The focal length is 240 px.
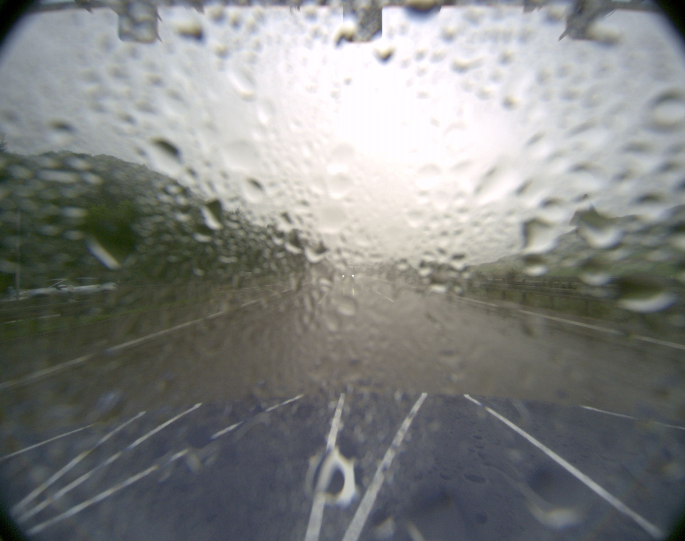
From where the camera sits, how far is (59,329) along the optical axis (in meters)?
7.32

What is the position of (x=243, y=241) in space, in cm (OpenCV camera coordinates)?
(-2024, -636, 4821)

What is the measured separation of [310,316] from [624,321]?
9.45 m

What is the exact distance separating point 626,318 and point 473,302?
4.74 metres

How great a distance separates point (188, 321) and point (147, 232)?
47.0 m

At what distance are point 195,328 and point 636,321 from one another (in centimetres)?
1311

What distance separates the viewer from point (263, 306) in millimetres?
12117

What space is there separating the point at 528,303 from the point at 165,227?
4837cm

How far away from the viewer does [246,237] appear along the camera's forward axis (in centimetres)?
4869

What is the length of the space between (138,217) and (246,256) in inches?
701

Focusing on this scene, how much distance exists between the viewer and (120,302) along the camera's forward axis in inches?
375

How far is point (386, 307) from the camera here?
34.8 ft

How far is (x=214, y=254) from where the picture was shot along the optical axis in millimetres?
42049

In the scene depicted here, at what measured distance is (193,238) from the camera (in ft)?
142

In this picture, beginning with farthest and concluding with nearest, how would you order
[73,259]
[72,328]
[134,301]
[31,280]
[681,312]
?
1. [73,259]
2. [31,280]
3. [134,301]
4. [72,328]
5. [681,312]

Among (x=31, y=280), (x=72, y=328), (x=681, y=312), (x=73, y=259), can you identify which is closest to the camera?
(x=681, y=312)

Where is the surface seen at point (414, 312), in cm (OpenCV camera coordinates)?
(273, 151, 929)

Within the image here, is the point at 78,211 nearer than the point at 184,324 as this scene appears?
No

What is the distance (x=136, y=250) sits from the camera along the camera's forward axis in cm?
3737

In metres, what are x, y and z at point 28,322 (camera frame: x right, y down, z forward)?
(-8.82, 1.37, 6.72)

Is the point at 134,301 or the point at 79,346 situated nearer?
the point at 79,346

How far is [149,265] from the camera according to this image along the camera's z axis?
3839 centimetres

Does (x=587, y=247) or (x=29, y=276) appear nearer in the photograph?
(x=587, y=247)
